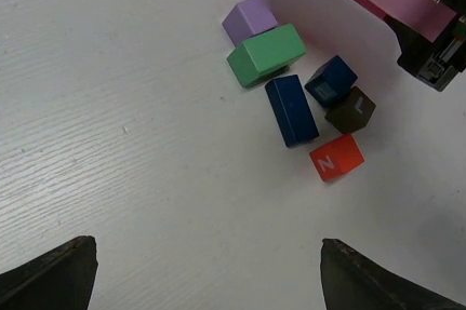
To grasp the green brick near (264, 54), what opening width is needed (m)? 0.033 metres.
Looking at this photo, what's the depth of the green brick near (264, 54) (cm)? 35.1 centimetres.
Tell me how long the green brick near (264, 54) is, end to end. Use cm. 6.4 centimetres.
